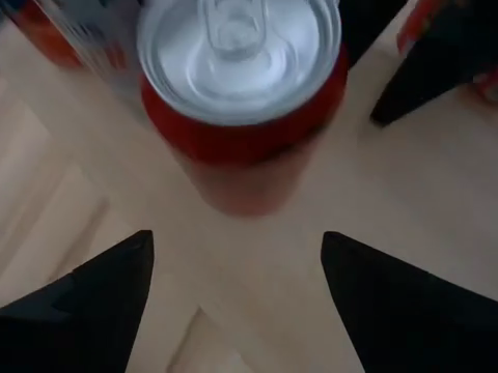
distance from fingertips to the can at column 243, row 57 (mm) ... 58
